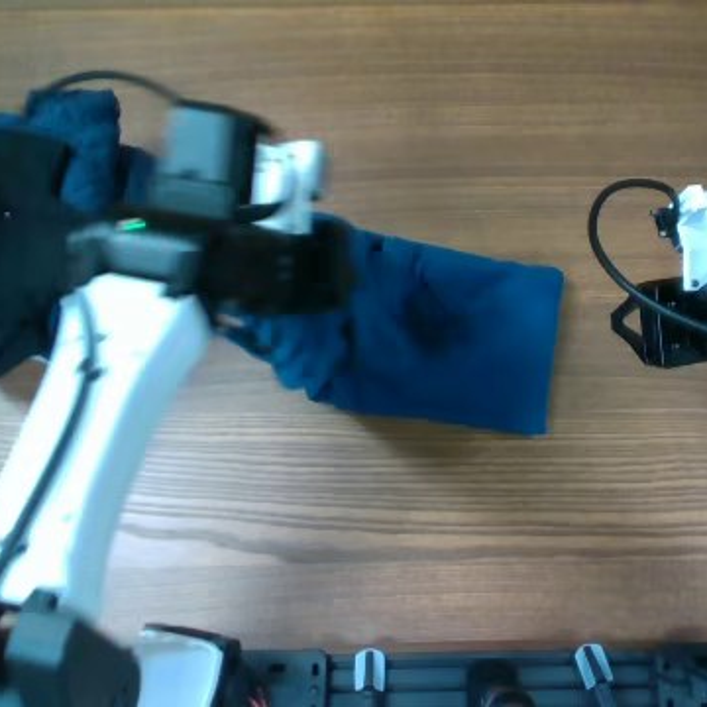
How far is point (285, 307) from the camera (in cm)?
67.9
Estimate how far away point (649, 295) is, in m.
0.677
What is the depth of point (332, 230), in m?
0.660
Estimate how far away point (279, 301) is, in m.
0.656
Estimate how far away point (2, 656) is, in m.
0.444
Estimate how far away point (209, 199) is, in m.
0.559
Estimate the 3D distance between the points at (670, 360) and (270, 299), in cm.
29.9
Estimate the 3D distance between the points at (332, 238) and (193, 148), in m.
0.133
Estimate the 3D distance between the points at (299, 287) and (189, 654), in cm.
27.2
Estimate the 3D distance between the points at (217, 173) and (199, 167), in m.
0.012
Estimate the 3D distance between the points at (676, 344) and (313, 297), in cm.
27.5
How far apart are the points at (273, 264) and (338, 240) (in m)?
0.058
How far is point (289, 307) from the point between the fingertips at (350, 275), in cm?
10.3
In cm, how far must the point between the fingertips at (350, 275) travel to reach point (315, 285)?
10.3
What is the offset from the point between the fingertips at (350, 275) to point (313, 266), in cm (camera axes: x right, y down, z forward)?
-1.5, 0.2, -10.3
